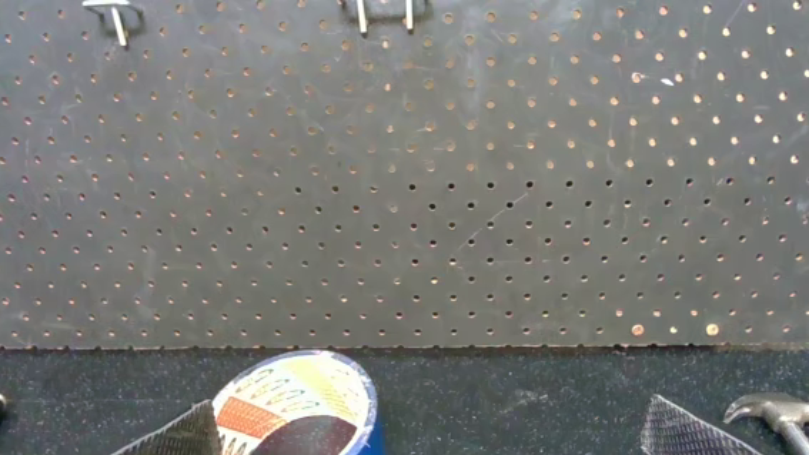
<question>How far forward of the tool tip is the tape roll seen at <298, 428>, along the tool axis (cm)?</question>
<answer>~12.3 cm</answer>
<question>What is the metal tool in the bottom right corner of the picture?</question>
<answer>a hammer</answer>
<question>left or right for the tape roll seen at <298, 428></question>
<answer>left</answer>
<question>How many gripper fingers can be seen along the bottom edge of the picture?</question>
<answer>two</answer>
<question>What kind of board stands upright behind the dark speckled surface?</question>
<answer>a grey pegboard</answer>
